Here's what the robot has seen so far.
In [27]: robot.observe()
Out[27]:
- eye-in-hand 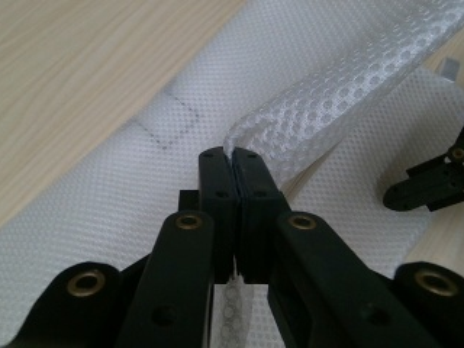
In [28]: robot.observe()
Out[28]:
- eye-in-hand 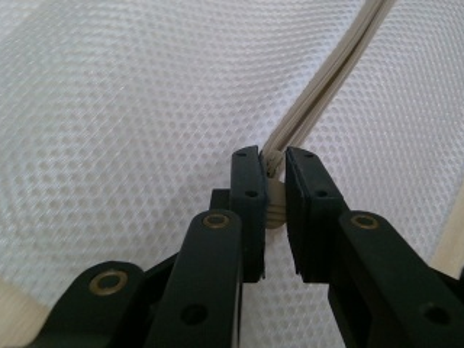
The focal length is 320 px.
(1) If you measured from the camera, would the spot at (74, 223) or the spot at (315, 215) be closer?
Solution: the spot at (315, 215)
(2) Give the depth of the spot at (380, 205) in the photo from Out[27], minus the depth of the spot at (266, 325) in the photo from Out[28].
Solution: 0.089m
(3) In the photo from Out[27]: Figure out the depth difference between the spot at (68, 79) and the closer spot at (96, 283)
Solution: 0.178m
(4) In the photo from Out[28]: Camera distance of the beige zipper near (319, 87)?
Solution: 0.148m
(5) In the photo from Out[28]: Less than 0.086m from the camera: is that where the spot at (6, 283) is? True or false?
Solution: false
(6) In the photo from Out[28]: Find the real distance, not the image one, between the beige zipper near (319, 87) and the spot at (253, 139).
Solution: 0.047m
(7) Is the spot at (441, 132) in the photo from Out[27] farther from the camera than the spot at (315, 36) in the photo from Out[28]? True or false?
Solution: true
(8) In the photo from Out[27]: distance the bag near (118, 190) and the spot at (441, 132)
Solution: 0.228m
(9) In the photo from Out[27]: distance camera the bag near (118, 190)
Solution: 0.204m
